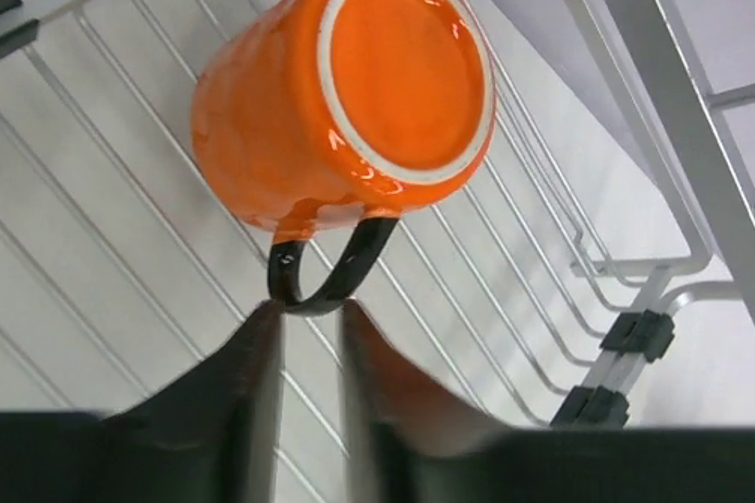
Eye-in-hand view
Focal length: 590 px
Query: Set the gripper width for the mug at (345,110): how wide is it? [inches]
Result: 4.6
